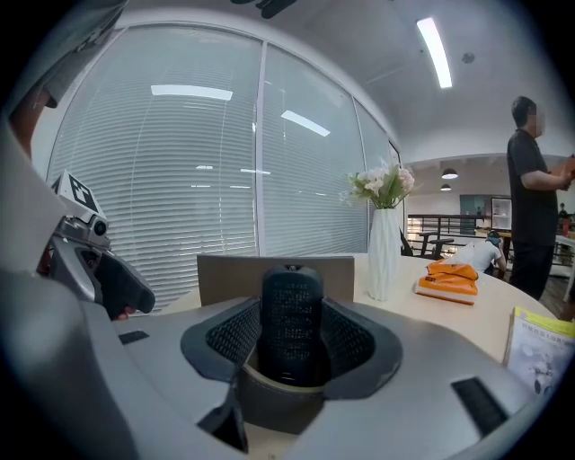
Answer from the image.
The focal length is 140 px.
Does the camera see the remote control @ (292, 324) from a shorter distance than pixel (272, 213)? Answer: yes
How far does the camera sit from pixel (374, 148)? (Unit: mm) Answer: 1373 mm
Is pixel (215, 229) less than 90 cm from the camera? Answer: yes
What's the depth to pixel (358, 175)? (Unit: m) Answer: 0.270 m
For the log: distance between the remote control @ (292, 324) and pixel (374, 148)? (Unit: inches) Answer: 78.3 in
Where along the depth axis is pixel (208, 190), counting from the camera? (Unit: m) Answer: 0.504 m
